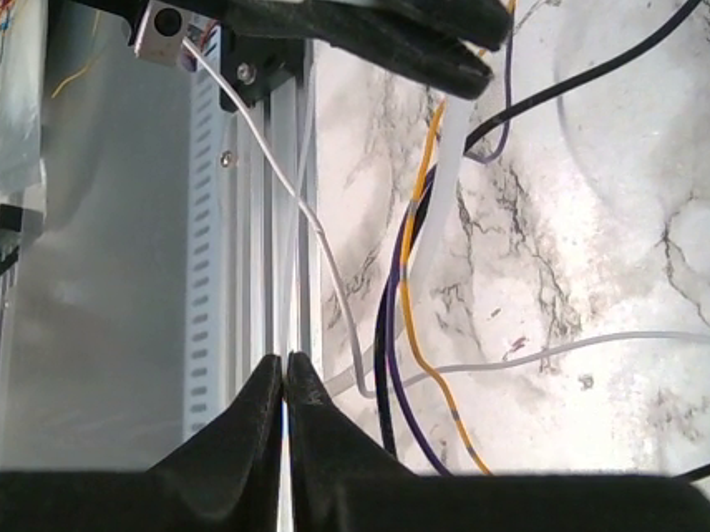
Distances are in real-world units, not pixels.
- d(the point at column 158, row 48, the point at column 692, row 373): 16 centimeters
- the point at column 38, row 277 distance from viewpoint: 62 centimeters
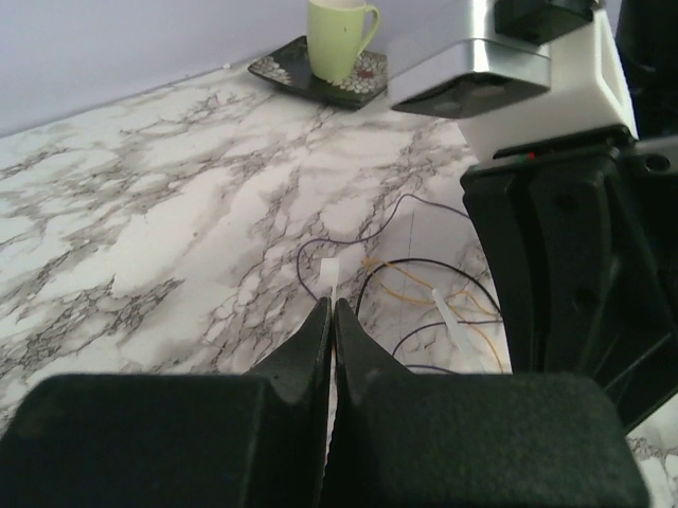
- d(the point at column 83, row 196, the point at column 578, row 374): 44 centimeters
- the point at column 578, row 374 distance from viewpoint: 14 centimeters
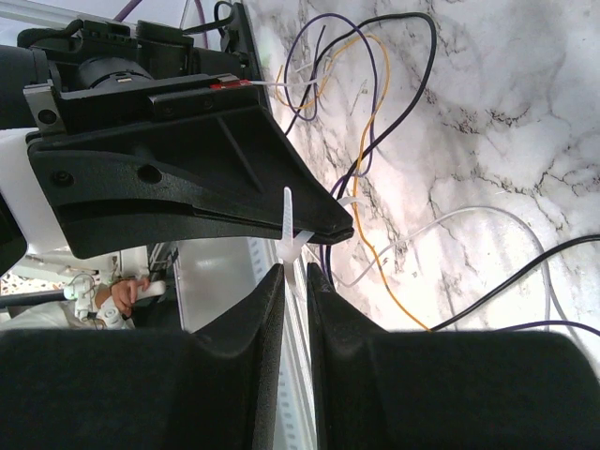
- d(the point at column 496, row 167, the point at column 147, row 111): 17 centimeters
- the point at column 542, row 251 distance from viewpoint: 17 centimeters
